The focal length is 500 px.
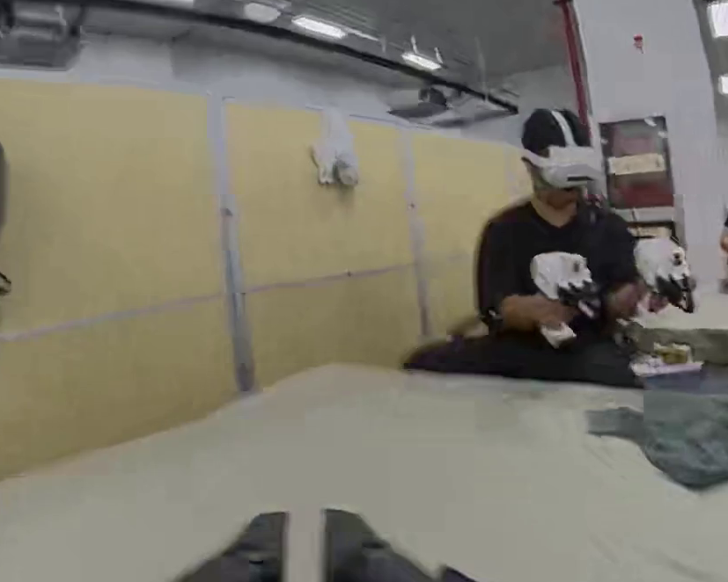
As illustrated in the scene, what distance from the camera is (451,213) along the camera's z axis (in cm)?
254.8

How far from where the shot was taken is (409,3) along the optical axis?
805.8 centimetres

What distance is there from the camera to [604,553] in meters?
0.515

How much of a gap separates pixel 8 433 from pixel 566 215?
5.215ft

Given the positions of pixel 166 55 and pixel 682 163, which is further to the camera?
pixel 166 55

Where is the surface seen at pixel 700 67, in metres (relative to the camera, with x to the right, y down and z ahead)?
(2.736, -1.783, 3.213)

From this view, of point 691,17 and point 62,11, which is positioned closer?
point 691,17

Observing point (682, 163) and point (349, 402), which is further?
point (682, 163)

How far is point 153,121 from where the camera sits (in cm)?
132.2

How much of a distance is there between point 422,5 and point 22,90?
877.2cm

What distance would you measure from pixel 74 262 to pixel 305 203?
0.876 metres

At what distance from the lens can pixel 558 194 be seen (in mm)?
1329

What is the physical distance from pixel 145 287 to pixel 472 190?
6.410 ft

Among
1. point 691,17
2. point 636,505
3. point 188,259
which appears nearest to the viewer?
point 636,505

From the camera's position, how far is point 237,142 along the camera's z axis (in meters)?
1.558

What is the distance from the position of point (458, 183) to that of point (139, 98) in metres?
1.756

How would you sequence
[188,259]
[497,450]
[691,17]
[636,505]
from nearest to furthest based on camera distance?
[636,505] → [497,450] → [188,259] → [691,17]

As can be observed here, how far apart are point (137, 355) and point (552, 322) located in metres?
1.093

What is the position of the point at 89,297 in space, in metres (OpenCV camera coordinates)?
(-0.710, 0.014, 1.168)

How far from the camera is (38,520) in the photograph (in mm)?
638

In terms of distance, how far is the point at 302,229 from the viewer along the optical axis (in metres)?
1.772

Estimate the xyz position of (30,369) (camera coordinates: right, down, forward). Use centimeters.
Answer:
(-81.0, 19.1, 102.8)

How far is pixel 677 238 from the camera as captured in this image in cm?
333.4
